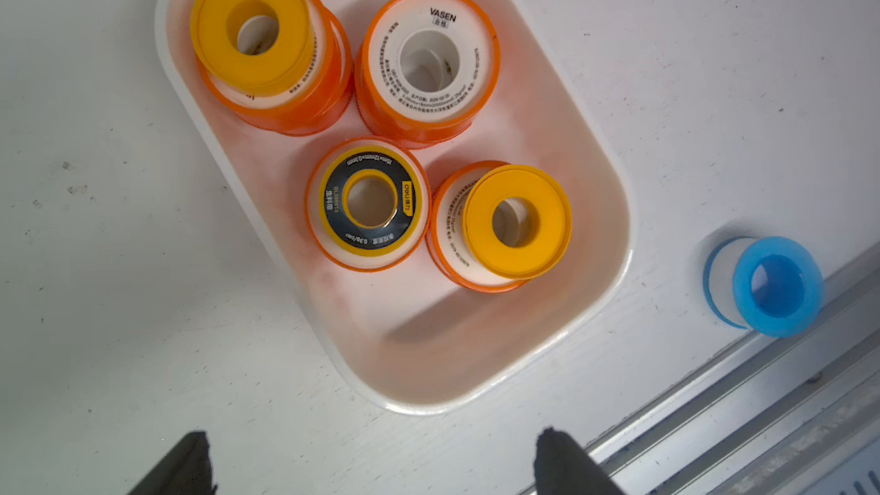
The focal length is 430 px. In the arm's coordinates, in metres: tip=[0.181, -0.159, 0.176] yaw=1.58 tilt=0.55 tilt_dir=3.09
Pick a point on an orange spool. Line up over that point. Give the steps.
Orange spool: pixel (431, 48)
Spot straight below the gripper: (380, 324)
Gap right in the picture ~ 0.026 m
Gap up in the picture ~ 0.143 m
Picture right, in the arm's axes = (cos(yaw), sin(yaw)) = (cos(1.58), sin(1.58)) = (-0.009, 1.000)
Picture up, in the arm's axes = (-sin(yaw), cos(yaw)) = (-1.000, -0.009)
Move = gap right * picture right + gap up * picture up = 0.026 * (-0.009, 1.000) + 0.143 * (-1.000, -0.009) = (-0.143, 0.025) m
New position = tip + move = (0.181, -0.159) + (-0.143, 0.025) = (0.038, -0.134) m
Length of the move = sqrt((-0.143)**2 + 0.025**2) = 0.145 m
Lined up before the move (within 0.02 m)? 0.145 >= 0.02, so no
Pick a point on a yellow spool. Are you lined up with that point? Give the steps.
Yellow spool: pixel (249, 0)
Spot straight below the gripper: (380, 324)
Gap right in the picture ~ -0.064 m
Gap up in the picture ~ 0.154 m
Picture right, in the arm's axes = (cos(yaw), sin(yaw)) = (cos(1.58), sin(1.58)) = (-0.009, 1.000)
Picture up, in the arm's axes = (-sin(yaw), cos(yaw)) = (-1.000, -0.009)
Move = gap right * picture right + gap up * picture up = -0.064 * (-0.009, 1.000) + 0.154 * (-1.000, -0.009) = (-0.153, -0.065) m
New position = tip + move = (0.181, -0.159) + (-0.153, -0.065) = (0.028, -0.224) m
Length of the move = sqrt((-0.153)**2 + (-0.065)**2) = 0.166 m
Lined up (within 0.02 m)? 0.166 >= 0.02, so no
